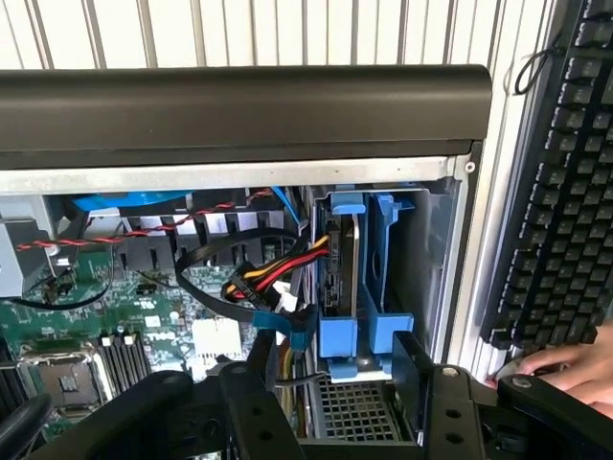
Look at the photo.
From the camera's viewpoint, the farther of the disk at (x=336, y=274) and the spot at pixel (x=405, y=152) is the disk at (x=336, y=274).
The keyboard at (x=565, y=173) lies at roughly 32 cm from the camera.
The spot at pixel (x=39, y=93) lies at roughly 15 cm from the camera.
Along the camera's viewing axis, the spot at pixel (x=593, y=310) is 40 cm out.
The camera sees the spot at pixel (x=384, y=141) at a depth of 16 cm.
